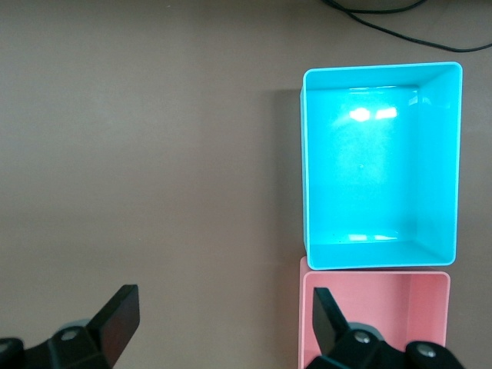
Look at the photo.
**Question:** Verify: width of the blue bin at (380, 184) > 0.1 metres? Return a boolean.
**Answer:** true

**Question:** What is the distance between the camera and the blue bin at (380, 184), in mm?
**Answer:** 569

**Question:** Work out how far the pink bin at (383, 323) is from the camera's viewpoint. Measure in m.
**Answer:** 0.595

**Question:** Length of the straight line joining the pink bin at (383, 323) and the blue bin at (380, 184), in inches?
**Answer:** 11.1

